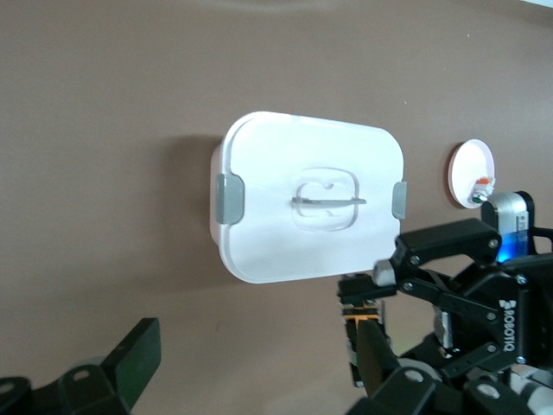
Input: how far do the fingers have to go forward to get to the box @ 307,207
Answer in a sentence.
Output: The axial distance from the jaws to the box @ 307,207 is 0.337 metres.
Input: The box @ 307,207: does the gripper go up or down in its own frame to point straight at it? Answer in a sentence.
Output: In the gripper's frame, pointing straight at the box @ 307,207 requires the gripper to move up.
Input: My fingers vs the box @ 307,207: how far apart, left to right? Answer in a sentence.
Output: The sideways correction needed to align the end effector with the box @ 307,207 is 0.051 metres to the right.
